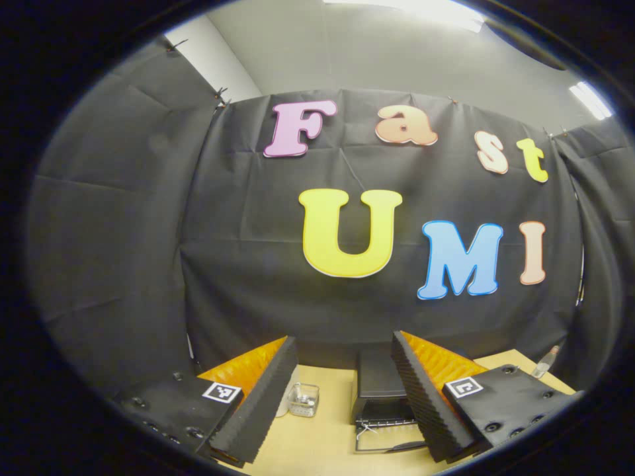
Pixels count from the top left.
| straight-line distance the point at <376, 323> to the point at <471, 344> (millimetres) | 460 |
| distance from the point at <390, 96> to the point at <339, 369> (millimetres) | 1379 |
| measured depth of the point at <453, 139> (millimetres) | 675 |
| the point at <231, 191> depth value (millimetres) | 786 |
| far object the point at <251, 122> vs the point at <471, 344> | point at <251, 122> |
